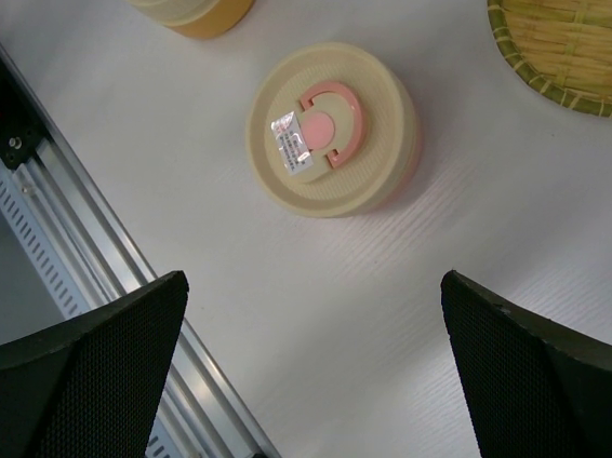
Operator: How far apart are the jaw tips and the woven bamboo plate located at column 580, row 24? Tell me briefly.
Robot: The gap is 10.1 inches.
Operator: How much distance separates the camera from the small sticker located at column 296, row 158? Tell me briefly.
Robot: I'd say 11.2 inches.
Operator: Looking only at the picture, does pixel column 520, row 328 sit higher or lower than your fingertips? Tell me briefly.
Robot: Pixel column 520, row 328 is lower in the picture.
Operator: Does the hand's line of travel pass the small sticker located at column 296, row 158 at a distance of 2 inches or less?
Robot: No.
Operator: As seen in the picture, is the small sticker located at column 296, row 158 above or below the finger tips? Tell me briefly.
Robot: In the picture, the small sticker located at column 296, row 158 is above the finger tips.
